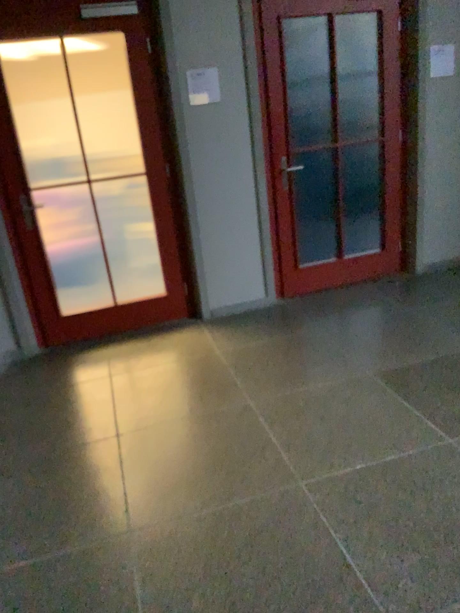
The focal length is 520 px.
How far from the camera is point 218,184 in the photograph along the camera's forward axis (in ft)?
11.9

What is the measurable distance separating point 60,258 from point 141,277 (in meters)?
0.57

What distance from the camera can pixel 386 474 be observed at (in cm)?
206

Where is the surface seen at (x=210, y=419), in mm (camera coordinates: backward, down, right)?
(-2594, 599, -91)

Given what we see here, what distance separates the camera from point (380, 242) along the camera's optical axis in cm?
422

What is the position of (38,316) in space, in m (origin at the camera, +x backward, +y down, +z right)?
(-3.61, 0.11, -1.33)

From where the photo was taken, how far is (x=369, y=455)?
2186 mm

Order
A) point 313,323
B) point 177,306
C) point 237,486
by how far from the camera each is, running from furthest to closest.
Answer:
point 177,306, point 313,323, point 237,486

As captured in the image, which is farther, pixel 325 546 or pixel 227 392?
pixel 227 392

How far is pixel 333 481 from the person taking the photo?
6.74ft

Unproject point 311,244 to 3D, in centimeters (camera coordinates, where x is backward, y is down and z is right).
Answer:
(-410, -44, 65)

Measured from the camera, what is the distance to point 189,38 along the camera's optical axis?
3.30 m

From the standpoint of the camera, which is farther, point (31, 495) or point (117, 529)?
point (31, 495)

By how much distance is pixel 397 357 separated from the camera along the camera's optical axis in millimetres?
2980

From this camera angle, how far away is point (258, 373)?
9.82 feet

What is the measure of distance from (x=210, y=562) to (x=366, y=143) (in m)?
3.24

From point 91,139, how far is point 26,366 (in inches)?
61.8

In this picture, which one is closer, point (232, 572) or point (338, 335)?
point (232, 572)

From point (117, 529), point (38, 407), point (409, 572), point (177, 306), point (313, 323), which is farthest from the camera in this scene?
point (177, 306)

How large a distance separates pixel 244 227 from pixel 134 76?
125 centimetres

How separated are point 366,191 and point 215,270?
1.37 metres

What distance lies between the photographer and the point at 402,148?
158 inches

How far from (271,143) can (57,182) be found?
150 centimetres
